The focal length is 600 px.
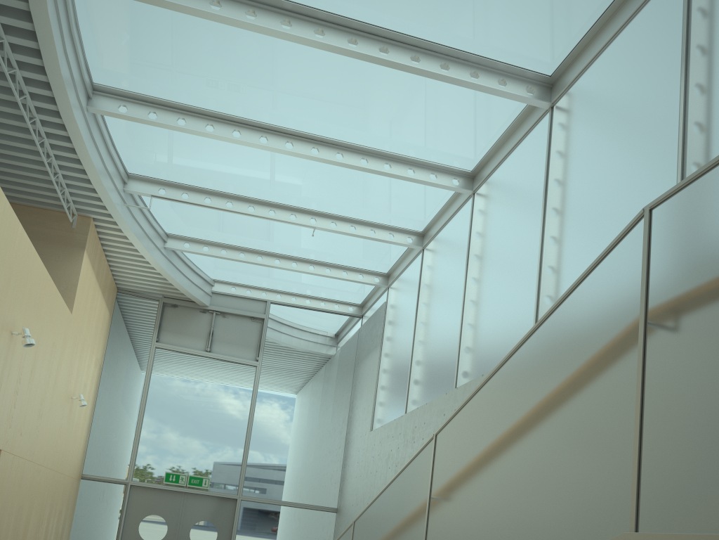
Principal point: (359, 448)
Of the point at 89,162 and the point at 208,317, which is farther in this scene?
the point at 208,317

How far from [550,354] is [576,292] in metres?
0.24

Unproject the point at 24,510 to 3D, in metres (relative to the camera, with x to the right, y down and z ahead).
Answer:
(-4.09, 0.75, 7.29)

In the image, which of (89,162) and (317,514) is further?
(317,514)

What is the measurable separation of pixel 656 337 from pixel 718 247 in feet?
0.90

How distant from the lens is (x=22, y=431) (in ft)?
22.0

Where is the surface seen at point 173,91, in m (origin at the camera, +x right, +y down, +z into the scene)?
(-1.98, -3.79, 6.34)

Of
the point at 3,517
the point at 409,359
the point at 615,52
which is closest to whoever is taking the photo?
the point at 615,52

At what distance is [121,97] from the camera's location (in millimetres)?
6421

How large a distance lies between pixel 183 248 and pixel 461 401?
19.0ft

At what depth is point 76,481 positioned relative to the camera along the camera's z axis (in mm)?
10232

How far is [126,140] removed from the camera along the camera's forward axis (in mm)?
7247

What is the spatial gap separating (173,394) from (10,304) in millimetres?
5538

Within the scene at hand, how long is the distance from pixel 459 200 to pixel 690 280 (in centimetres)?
690

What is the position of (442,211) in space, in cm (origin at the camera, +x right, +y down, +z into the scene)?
(118, -334, 843)

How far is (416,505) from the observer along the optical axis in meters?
3.35

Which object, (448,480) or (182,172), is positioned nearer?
(448,480)

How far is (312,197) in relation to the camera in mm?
8304

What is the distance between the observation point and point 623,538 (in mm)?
1701

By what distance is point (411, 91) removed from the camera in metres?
6.12

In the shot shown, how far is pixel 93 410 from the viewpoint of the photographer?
10.6m

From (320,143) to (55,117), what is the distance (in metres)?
2.82

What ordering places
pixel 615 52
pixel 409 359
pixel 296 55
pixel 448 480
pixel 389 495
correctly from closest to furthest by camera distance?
1. pixel 448 480
2. pixel 389 495
3. pixel 615 52
4. pixel 296 55
5. pixel 409 359
